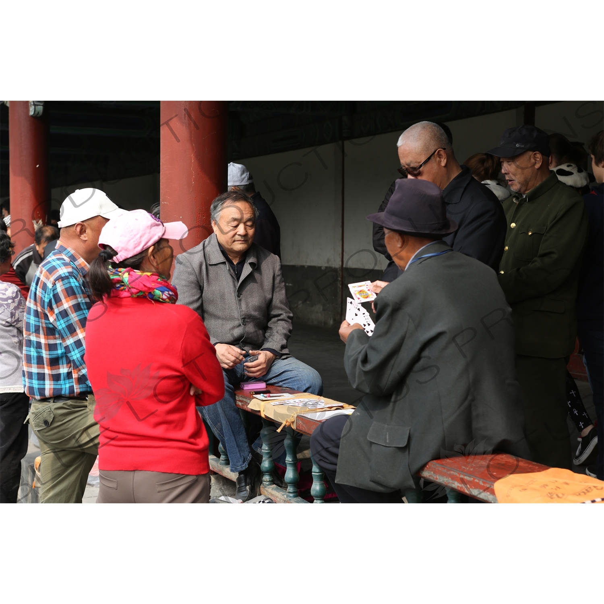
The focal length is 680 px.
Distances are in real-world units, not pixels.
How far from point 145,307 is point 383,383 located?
79cm

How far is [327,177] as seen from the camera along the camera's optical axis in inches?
434

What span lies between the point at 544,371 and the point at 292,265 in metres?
9.09

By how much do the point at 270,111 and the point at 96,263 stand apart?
388 inches

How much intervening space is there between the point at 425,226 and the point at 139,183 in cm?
1689

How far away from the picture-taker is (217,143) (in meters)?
4.08

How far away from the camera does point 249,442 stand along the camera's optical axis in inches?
143

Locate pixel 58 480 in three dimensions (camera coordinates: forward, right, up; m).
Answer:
(2.93, -1.05, -0.77)

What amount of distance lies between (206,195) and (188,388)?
81.9 inches

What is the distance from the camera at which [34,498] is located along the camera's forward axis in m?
4.38

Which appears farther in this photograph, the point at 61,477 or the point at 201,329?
the point at 61,477

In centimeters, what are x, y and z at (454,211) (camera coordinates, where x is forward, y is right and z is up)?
(299, 67, 40)

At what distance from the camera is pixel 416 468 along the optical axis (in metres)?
2.09

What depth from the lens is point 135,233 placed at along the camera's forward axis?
2.20 m

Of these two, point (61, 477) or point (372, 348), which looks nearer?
point (372, 348)

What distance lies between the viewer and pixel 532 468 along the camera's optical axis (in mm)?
2039

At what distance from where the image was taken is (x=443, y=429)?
2.06m

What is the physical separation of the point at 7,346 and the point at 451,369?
2.32 meters

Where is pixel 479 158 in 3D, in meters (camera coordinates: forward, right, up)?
(4.32, 1.13, 0.91)

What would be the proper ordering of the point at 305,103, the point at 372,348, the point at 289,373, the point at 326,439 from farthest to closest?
the point at 305,103
the point at 289,373
the point at 326,439
the point at 372,348

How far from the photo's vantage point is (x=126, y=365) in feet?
6.95

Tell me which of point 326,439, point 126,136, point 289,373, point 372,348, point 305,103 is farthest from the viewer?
point 126,136

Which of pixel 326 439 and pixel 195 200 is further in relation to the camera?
pixel 195 200
